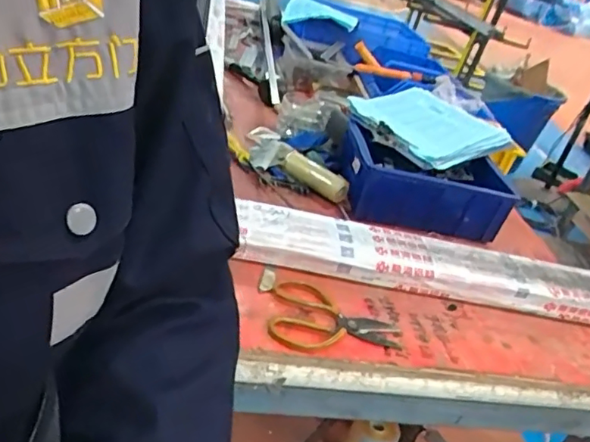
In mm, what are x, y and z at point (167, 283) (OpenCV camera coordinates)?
(-73, 36, 319)

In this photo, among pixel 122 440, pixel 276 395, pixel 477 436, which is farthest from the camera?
pixel 477 436

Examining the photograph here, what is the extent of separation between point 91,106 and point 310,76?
120.8cm

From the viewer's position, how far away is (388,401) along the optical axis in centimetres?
70.6

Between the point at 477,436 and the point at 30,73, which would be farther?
the point at 477,436

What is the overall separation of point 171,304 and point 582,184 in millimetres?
2713

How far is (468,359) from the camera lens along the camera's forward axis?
72.1 centimetres

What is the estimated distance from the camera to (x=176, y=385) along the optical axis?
1.014 ft

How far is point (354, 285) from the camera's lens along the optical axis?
78.9 centimetres

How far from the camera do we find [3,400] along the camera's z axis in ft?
0.887

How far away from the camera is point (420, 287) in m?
0.806

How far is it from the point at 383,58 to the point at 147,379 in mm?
1305

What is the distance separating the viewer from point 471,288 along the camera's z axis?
83.8cm

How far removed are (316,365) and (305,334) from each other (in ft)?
0.134

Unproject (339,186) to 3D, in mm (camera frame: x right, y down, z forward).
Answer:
(76, -59, 957)

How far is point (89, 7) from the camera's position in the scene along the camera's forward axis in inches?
8.79

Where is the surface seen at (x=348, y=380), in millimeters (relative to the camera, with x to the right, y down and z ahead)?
(65, 193, 677)

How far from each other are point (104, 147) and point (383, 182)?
737mm

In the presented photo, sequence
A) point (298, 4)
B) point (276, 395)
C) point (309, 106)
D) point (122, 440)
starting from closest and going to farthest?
point (122, 440)
point (276, 395)
point (309, 106)
point (298, 4)

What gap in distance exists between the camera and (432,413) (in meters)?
0.731

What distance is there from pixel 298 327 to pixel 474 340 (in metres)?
0.253

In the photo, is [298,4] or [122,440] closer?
[122,440]

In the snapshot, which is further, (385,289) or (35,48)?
(385,289)
